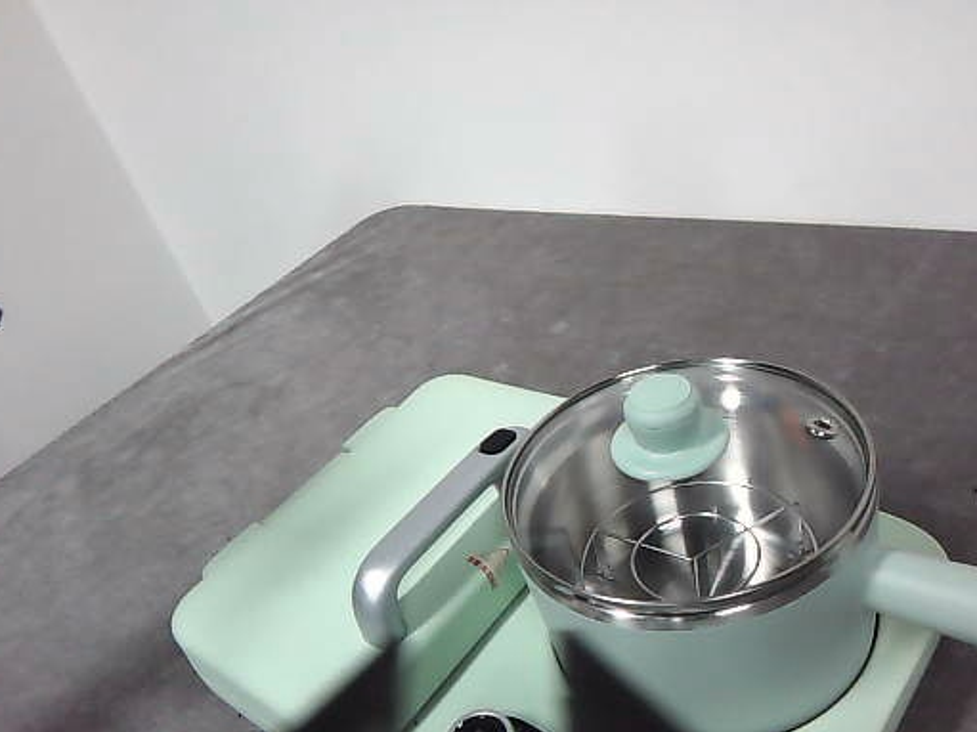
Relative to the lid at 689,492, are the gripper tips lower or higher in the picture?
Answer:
lower
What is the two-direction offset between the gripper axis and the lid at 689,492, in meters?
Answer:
right: 0.093 m and down: 0.081 m
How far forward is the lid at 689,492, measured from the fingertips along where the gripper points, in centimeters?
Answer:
24.5 cm
